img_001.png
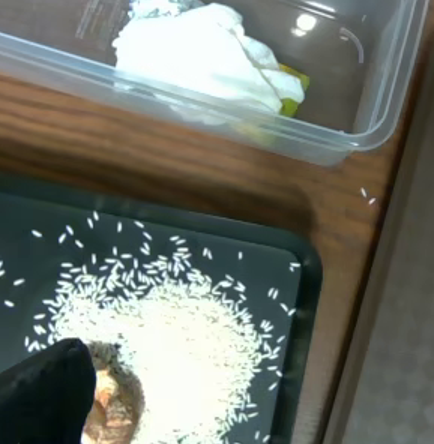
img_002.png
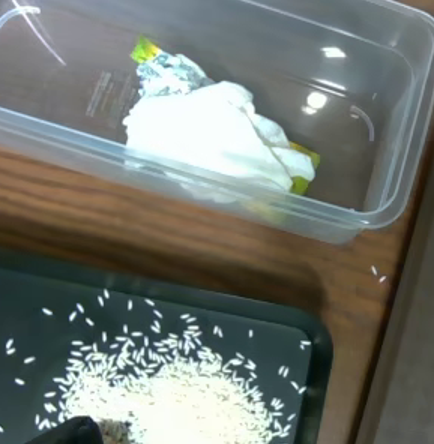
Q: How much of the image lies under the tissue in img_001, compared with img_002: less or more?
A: More.
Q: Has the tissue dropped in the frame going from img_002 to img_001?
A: No.
